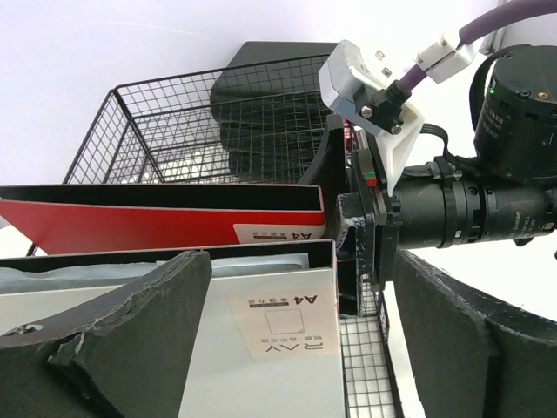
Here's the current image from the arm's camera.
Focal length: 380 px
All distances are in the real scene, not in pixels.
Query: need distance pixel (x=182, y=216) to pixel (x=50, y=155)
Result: 53.0 cm.
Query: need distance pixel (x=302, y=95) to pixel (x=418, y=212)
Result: 34.5 cm.
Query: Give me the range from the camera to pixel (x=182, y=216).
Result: 26.5 cm.
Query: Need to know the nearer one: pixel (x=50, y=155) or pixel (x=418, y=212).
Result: Pixel (x=418, y=212).
